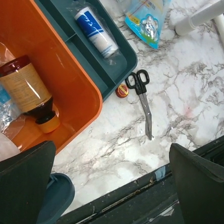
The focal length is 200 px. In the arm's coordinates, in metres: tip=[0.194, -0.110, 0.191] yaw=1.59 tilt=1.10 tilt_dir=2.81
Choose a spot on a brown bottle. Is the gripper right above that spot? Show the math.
Brown bottle: at (26, 91)
Spot straight below the gripper: (47, 147)
Error right in the picture ≈ -0.042 m
Error up in the picture ≈ 0.068 m
Picture right, in the arm's axes = (cos(yaw), sin(yaw)) = (cos(1.59), sin(1.59)) = (-0.019, 1.000)
Picture up, in the arm's axes = (-sin(yaw), cos(yaw)) = (-1.000, -0.019)
Move = error right × picture right + error up × picture up = -0.042 × (-0.019, 1.000) + 0.068 × (-1.000, -0.019) = (-0.067, -0.043) m
New position = tip + move = (0.194, -0.110) + (-0.067, -0.043) = (0.127, -0.153) m
Distance to move = √((-0.067)² + (-0.043)²) = 0.080 m
Lined up (within 0.02 m)? 0.080 ≥ 0.02, so no
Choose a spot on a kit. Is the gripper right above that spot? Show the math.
Kit: at (31, 45)
Spot straight below the gripper: (47, 147)
Error right in the picture ≈ -0.042 m
Error up in the picture ≈ 0.116 m
Picture right, in the arm's axes = (cos(yaw), sin(yaw)) = (cos(1.59), sin(1.59)) = (-0.019, 1.000)
Picture up, in the arm's axes = (-sin(yaw), cos(yaw)) = (-1.000, -0.019)
Move = error right × picture right + error up × picture up = -0.042 × (-0.019, 1.000) + 0.116 × (-1.000, -0.019) = (-0.115, -0.044) m
New position = tip + move = (0.194, -0.110) + (-0.115, -0.044) = (0.079, -0.154) m
Distance to move = √((-0.115)² + (-0.044)²) = 0.123 m
Lined up (within 0.02 m)? 0.123 ≥ 0.02, so no
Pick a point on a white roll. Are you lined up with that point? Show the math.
White roll: at (95, 31)
Spot straight below the gripper: (47, 147)
Error right in the picture ≈ 0.062 m
Error up in the picture ≈ 0.192 m
Picture right, in the arm's axes = (cos(yaw), sin(yaw)) = (cos(1.59), sin(1.59)) = (-0.019, 1.000)
Picture up, in the arm's axes = (-sin(yaw), cos(yaw)) = (-1.000, -0.019)
Move = error right × picture right + error up × picture up = 0.062 × (-0.019, 1.000) + 0.192 × (-1.000, -0.019) = (-0.193, 0.058) m
New position = tip + move = (0.194, -0.110) + (-0.193, 0.058) = (0.001, -0.052) m
Distance to move = √((-0.193)² + 0.058²) = 0.202 m
Lined up (within 0.02 m)? 0.202 ≥ 0.02, so no
